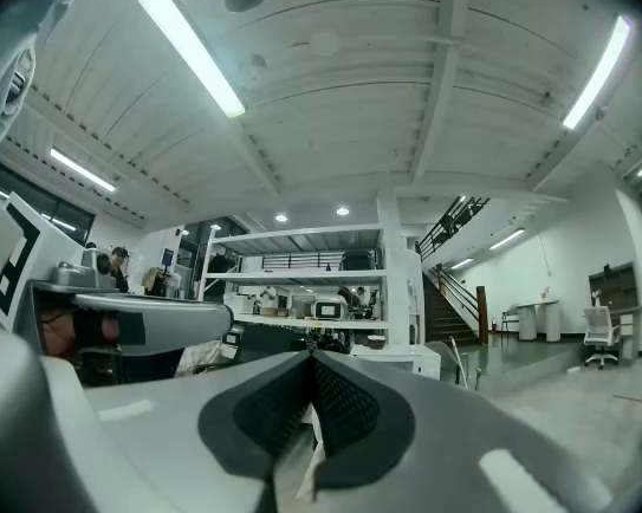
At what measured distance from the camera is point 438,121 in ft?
4.07

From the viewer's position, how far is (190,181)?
2298 mm

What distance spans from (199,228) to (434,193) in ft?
20.90

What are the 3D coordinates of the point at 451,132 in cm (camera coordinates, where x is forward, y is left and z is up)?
(150.3, -143.0, 136.8)

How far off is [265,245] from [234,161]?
46.96 inches

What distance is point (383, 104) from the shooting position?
4.438 feet

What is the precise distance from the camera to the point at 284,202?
8.559 ft

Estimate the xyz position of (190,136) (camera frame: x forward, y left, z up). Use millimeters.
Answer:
(1554, 1474, 1390)

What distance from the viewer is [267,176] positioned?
2.17 metres

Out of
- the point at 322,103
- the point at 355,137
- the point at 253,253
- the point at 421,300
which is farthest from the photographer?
the point at 421,300

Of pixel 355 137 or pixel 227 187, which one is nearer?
pixel 355 137

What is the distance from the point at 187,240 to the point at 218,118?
187.58 inches

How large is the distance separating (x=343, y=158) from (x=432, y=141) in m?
1.03

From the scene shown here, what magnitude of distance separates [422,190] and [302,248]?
1.75 m

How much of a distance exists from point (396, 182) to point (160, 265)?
5.56m

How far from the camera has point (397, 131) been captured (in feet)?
5.33

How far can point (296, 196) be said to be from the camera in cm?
250.1

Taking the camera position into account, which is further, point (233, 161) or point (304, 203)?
point (304, 203)

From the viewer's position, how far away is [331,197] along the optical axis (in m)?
2.46

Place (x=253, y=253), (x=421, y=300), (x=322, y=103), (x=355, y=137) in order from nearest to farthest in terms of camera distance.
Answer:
1. (x=322, y=103)
2. (x=355, y=137)
3. (x=253, y=253)
4. (x=421, y=300)

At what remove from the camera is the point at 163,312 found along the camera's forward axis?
8.0cm

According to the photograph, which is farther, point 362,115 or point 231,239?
point 231,239

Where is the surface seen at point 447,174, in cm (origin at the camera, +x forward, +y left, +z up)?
(204.6, -172.6, 113.2)
